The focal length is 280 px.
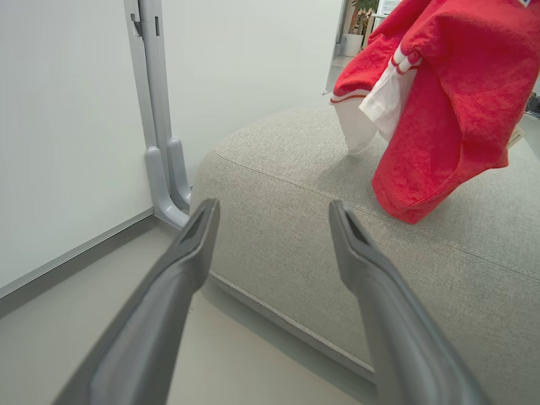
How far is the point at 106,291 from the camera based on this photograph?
0.569m

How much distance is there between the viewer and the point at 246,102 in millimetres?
875

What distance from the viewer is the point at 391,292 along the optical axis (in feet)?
0.231

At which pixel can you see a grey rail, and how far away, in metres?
[158, 113], 0.620 metres

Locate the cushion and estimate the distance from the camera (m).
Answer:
[412, 270], 0.302 m

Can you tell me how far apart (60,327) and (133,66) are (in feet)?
1.695

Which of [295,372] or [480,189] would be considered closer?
[480,189]

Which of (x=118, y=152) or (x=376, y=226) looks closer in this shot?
(x=376, y=226)

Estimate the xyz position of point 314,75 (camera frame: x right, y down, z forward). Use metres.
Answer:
(0.203, -0.572, 1.213)

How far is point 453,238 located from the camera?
29.5 cm

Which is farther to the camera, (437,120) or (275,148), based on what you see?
(275,148)

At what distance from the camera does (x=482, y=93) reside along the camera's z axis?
213mm

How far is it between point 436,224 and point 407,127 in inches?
4.64

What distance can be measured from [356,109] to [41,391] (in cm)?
60.8

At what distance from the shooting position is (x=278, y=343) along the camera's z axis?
0.522 m

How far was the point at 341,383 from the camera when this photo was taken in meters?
0.475

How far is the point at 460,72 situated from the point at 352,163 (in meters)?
0.172

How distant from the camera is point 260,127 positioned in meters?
0.475

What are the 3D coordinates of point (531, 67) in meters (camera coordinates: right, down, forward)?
(0.194, -0.100, 0.193)
